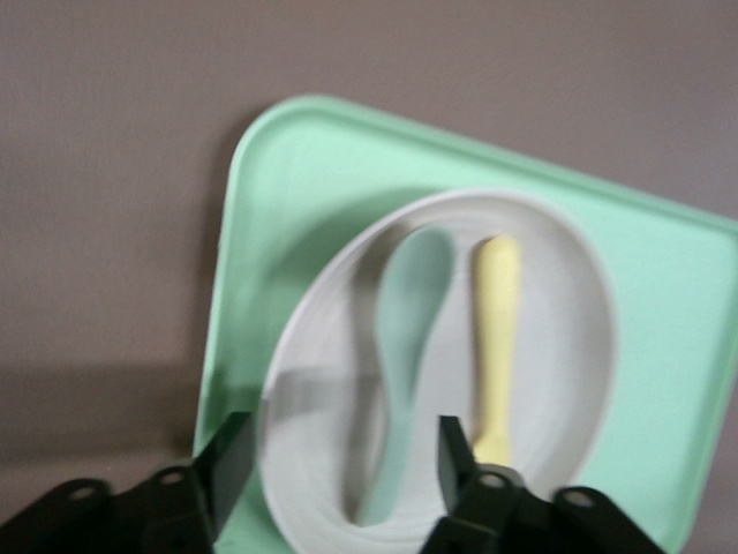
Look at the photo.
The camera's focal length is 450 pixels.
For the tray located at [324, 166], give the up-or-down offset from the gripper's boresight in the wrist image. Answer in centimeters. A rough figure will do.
Target offset 11 centimetres up.
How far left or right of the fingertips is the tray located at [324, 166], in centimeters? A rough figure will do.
Maybe 1 centimetre left.
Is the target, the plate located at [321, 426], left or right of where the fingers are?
left
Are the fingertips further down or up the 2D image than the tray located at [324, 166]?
The fingertips are further down in the 2D image.
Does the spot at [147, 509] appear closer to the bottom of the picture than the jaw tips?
Yes.
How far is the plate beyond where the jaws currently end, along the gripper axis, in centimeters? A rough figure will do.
Approximately 3 centimetres.
